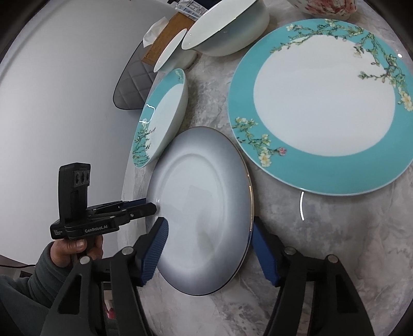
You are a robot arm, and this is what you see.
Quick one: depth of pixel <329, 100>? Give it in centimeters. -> 8.1
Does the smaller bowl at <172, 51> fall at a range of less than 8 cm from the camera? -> No
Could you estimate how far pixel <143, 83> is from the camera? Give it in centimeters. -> 69.4
